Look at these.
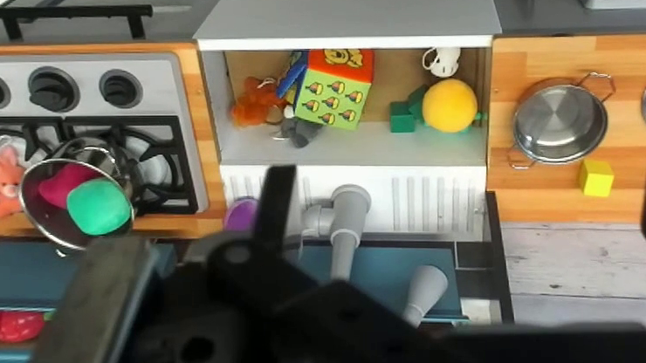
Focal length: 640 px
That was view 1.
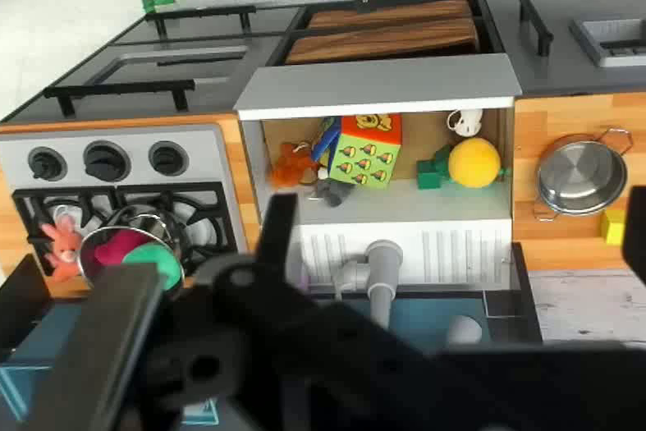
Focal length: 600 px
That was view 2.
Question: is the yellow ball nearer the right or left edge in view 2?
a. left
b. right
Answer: b.

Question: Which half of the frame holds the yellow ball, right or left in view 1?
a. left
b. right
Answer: b.

